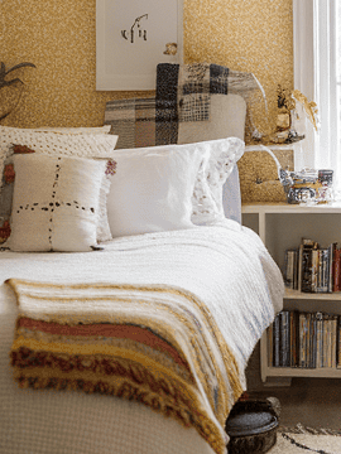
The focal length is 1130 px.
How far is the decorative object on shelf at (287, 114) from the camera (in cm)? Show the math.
Opposite edges: (294, 88), (294, 142)
True span ~ 22.6 cm
Span in the image = 142 - 88 = 54 px
Depth = focal length * true span / span in the image = 1130 * 22.6 / 54 = 472.9 cm
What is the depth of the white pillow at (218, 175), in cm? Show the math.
Opposite edges: (227, 137), (203, 225)
True span ~ 34.5 cm
Span in the image = sqrt((227 - 203)**2 + (225 - 137)**2) = 91 px
Depth = focal length * true span / span in the image = 1130 * 34.5 / 91 = 428.4 cm
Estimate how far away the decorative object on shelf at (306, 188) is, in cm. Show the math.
Opposite edges: (279, 178), (333, 179)
True span ~ 22.0 cm
Span in the image = sqrt((333 - 279)**2 + (179 - 178)**2) = 54 px
Depth = focal length * true span / span in the image = 1130 * 22.0 / 54 = 460.4 cm
